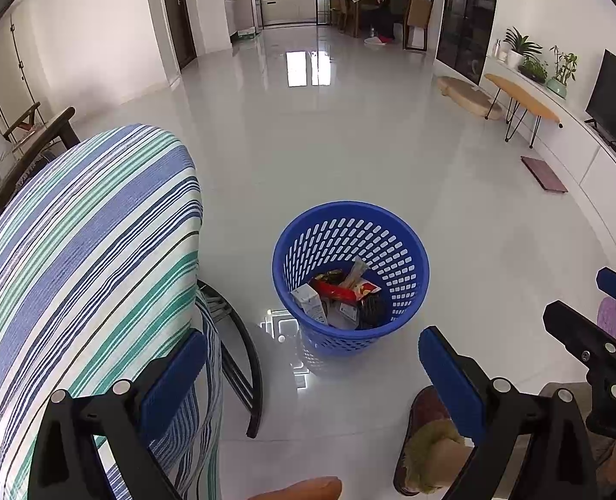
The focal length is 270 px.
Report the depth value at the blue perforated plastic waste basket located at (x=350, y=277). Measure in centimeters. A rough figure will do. 56 centimeters
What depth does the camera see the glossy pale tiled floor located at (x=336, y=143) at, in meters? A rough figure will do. 1.06 meters
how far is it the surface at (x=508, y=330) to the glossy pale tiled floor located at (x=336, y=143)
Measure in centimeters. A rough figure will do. 96 centimeters
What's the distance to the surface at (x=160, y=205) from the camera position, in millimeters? 201 millimeters
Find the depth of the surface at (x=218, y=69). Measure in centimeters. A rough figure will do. 204 centimeters
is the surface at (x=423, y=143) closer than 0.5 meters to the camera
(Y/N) N
